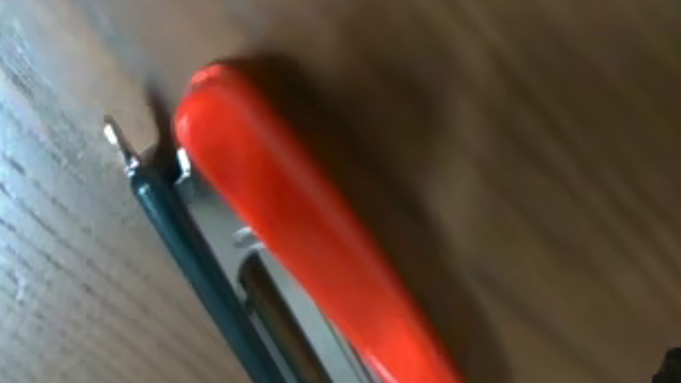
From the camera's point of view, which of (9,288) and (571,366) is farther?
(571,366)

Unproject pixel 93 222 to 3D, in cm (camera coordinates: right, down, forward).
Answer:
(-5.5, 0.7, 15.7)

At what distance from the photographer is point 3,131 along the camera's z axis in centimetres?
14.8

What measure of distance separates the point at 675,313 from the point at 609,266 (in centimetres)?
2.3

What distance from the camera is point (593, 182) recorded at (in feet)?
0.55

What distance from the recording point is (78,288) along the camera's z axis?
162 millimetres

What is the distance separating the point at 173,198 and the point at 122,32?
37 millimetres

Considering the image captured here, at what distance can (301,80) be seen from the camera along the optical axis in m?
0.15

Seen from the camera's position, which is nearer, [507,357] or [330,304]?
[330,304]

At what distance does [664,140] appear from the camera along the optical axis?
16.8cm

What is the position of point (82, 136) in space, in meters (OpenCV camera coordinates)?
(-0.056, -0.012, 0.151)

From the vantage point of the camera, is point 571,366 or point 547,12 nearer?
point 547,12

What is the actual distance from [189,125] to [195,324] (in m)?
0.06

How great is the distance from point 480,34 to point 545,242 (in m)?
0.05

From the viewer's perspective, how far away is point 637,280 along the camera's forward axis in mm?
179

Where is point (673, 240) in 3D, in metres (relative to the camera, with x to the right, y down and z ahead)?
(0.079, 0.011, 0.176)

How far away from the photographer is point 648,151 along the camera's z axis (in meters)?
0.17

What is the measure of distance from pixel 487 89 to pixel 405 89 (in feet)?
0.06

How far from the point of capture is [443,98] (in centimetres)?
15.8

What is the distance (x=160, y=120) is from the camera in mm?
152

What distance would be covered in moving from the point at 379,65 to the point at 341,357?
6.7 centimetres
